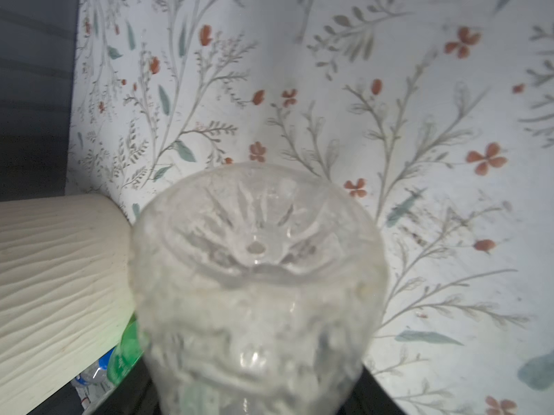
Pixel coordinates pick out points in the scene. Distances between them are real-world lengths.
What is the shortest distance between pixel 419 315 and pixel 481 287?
0.119 ft

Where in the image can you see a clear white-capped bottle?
(253,269)

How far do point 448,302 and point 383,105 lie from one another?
4.52 inches

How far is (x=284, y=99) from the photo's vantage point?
17.0 centimetres

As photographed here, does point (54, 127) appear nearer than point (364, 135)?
No

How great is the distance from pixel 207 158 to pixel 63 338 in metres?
0.23

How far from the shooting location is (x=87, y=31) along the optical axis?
0.887 ft

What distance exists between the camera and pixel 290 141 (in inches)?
6.89

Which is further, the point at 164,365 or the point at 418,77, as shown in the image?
the point at 418,77

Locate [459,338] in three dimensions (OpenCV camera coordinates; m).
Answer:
(0.106, 0.072, 0.152)

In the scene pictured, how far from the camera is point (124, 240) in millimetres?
291

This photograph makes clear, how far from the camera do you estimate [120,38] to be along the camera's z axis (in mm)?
242

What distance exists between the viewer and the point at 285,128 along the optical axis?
17.5 cm

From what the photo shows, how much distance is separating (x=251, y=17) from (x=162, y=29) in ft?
0.34

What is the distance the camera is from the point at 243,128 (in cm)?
19.2

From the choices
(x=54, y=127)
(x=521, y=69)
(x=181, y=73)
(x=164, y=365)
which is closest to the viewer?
(x=164, y=365)

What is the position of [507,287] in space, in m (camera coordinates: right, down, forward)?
(0.119, 0.039, 0.137)

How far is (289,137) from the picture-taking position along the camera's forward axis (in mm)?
175
